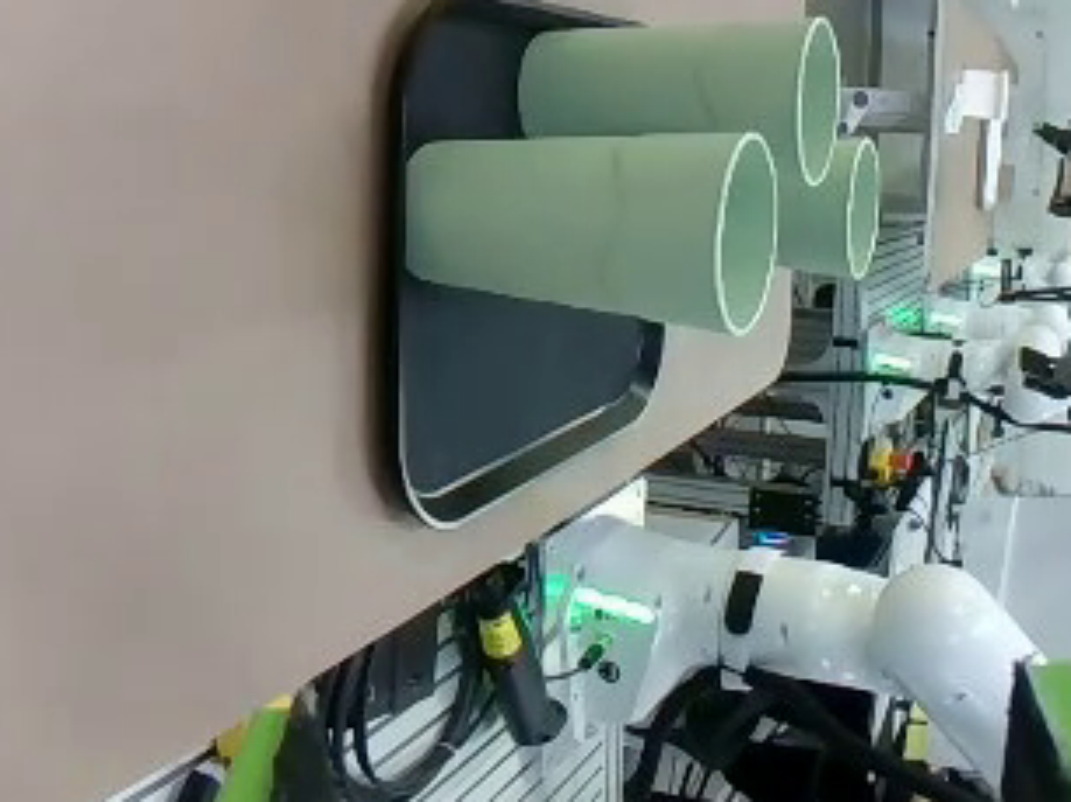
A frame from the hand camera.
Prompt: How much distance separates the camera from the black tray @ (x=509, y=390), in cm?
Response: 68.9 cm from the camera.

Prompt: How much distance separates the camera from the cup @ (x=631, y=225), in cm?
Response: 51.5 cm from the camera.

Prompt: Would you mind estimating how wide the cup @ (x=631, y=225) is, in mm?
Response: That'd be about 73 mm.

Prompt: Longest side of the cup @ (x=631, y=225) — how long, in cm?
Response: Estimated 16.6 cm.

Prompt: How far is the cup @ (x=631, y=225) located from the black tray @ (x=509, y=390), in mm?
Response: About 206 mm apart.

